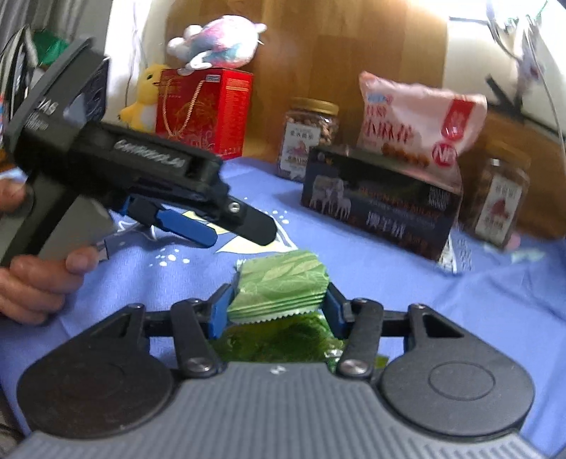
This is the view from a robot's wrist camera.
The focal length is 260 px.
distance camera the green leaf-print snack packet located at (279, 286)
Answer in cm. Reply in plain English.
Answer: It's roughly 12.2 centimeters from the lens.
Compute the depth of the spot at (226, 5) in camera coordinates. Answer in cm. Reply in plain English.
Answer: Maybe 48.8 centimeters.
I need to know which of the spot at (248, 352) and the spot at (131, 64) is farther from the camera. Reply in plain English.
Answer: I think the spot at (131, 64).
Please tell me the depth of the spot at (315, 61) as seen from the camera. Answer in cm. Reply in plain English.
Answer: It's roughly 46.7 centimeters from the lens.
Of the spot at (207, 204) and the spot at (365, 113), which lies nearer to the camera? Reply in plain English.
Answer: The spot at (207, 204) is in front.
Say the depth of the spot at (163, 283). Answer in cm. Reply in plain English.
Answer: Estimated at 18.2 centimeters.
